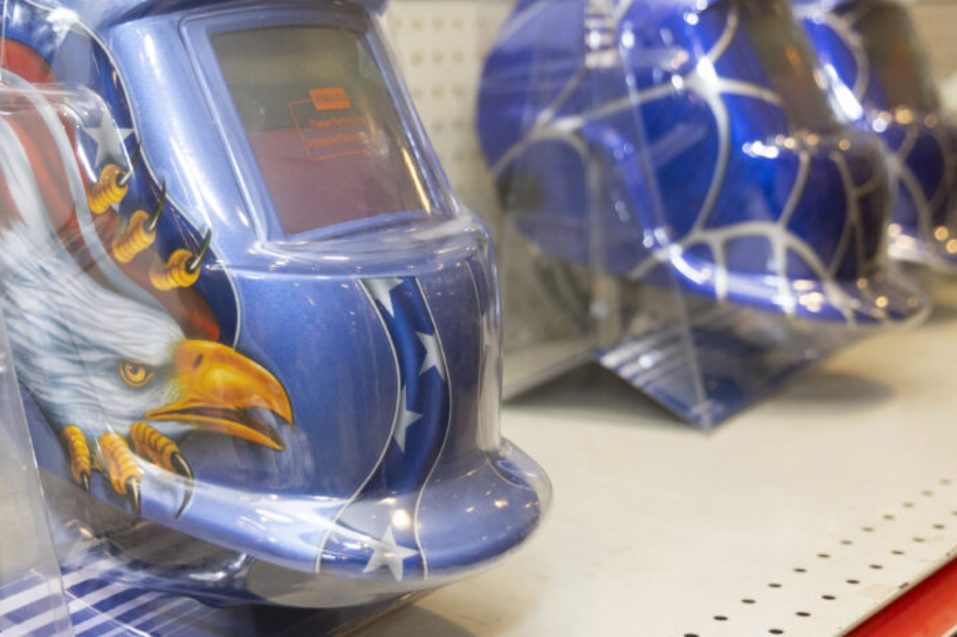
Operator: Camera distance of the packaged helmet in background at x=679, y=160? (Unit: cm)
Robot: 128.6 centimeters.
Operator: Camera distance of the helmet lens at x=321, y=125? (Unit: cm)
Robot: 89.7 centimeters.
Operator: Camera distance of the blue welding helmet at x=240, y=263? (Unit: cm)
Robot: 85.3 centimeters.
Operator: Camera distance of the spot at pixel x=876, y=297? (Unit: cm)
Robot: 128.5 centimeters.
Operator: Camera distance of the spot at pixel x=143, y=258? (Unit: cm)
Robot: 86.9 centimeters.
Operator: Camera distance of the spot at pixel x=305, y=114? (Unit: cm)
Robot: 89.5 centimeters.
